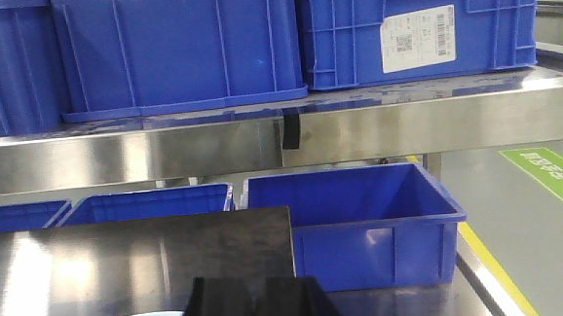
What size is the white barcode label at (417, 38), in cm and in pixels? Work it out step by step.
True span ≈ 9.8 cm
Endpoints: (381, 45), (455, 32)
Span in the image = sqrt((455 - 381)^2 + (45 - 32)^2) = 75 px
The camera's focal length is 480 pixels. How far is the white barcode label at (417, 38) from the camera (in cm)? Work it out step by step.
Depth = focal length * true span / span in the image = 480 * 9.8 / 75 = 62.7 cm
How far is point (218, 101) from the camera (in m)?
0.66
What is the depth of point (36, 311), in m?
0.39
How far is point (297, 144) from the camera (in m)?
0.53
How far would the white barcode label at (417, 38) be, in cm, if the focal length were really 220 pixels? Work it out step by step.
Depth = focal length * true span / span in the image = 220 * 9.8 / 75 = 28.7 cm
